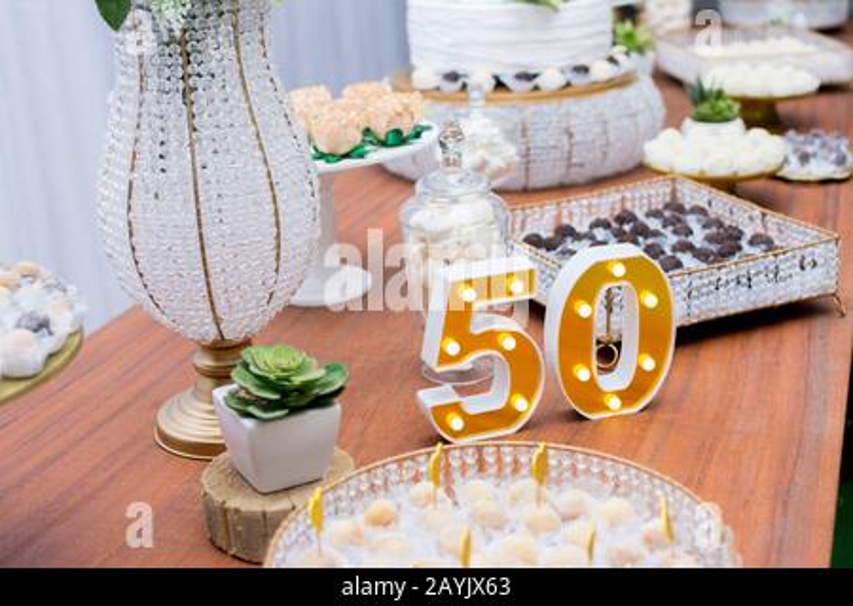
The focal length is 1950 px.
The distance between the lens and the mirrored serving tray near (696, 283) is 1.7 m.
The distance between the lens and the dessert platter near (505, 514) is 1.3 m.
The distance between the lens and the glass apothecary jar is 1.7 m.
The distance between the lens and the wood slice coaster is 1.4 m.
